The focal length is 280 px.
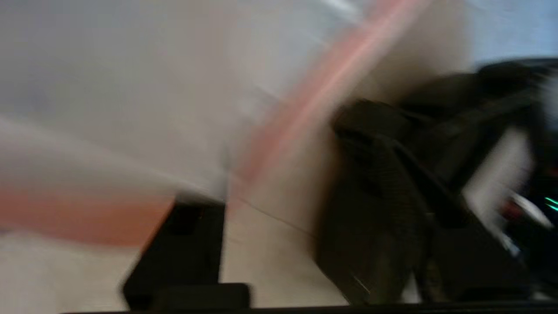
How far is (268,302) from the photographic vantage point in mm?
513

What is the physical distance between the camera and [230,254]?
1.473 ft

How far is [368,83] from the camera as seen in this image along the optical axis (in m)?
0.548

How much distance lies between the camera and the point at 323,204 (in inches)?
19.97

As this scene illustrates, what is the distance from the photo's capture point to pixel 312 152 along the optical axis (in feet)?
1.560
